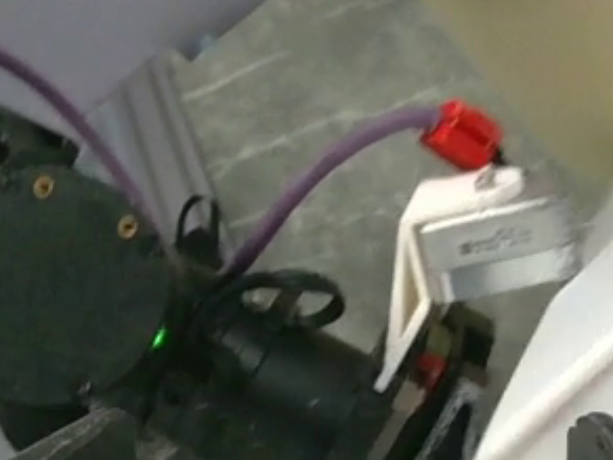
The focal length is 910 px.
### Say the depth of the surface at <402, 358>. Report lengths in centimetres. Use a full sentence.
The depth of the surface at <402, 358> is 26.0 centimetres.

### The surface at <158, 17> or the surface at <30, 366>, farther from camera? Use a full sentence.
Comparing how far the surface at <158, 17> and the surface at <30, 366> are from the camera, the farther is the surface at <158, 17>.

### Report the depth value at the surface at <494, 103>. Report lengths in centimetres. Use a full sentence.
The surface at <494, 103> has a depth from the camera of 59.6 centimetres.

